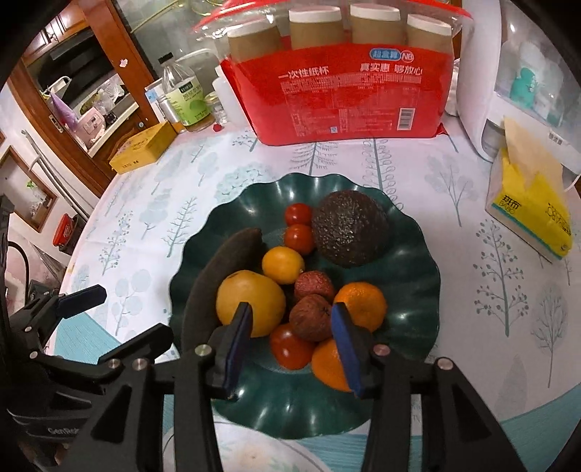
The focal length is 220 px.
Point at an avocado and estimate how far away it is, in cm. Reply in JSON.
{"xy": [348, 232], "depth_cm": 15.3}
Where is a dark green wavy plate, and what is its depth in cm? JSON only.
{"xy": [410, 254], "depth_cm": 16.6}
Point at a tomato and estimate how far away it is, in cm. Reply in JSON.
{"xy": [288, 345], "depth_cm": 14.6}
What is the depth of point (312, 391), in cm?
14.6
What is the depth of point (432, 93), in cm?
17.9
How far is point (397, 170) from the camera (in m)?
0.236
